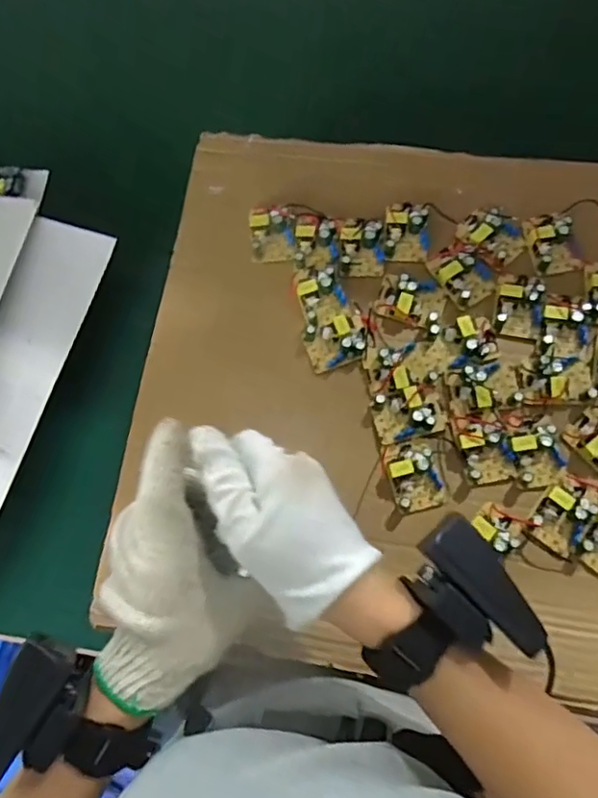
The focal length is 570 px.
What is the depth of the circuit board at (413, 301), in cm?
44.1
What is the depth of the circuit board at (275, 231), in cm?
46.3
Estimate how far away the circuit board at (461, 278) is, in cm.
44.6
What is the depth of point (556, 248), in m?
0.441
